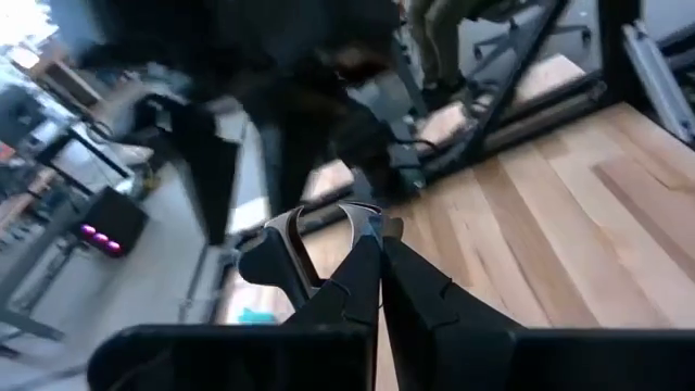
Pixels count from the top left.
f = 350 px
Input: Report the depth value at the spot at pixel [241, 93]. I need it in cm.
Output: 16.8 centimeters
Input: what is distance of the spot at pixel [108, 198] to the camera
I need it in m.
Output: 3.452 meters
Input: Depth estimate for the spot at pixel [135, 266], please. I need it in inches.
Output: 123.9 inches
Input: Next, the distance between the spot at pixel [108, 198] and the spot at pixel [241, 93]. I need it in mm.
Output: 4036 millimeters
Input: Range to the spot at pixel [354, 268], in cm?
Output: 8.2 centimeters
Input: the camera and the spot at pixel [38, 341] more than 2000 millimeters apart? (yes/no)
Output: yes
